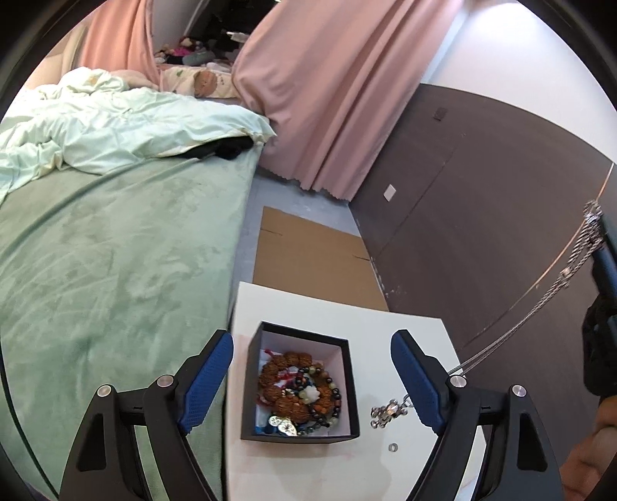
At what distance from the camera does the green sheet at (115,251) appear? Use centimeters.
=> Approx. 25.7 cm
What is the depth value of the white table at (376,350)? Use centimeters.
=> Approx. 34.6 cm
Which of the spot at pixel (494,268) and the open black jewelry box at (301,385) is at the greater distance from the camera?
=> The spot at pixel (494,268)
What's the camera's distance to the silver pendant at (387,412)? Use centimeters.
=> Approx. 27.1 cm
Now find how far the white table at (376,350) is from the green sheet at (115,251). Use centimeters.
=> Approx. 42.2 cm
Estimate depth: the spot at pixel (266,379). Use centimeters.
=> Approx. 22.2 cm
